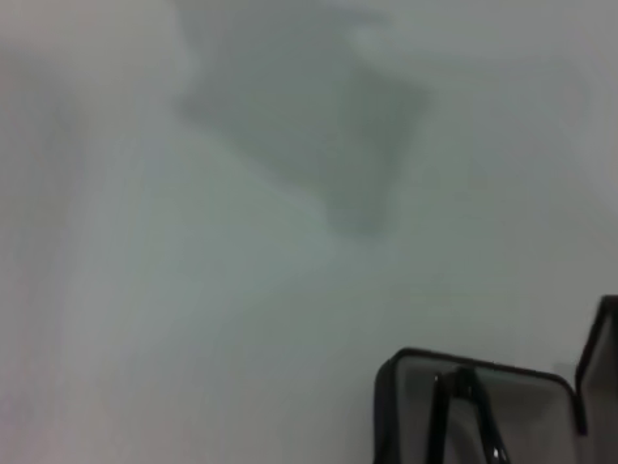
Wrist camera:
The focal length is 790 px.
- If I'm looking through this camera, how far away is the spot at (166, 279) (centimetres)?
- Roughly 26.5 centimetres
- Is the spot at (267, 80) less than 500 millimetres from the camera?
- Yes
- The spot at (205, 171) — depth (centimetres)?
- Roughly 29.0 centimetres
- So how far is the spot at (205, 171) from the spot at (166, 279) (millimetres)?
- Roughly 46 millimetres
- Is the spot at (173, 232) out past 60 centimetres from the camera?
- No
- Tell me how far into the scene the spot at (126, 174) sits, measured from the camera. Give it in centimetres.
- Roughly 28.1 centimetres
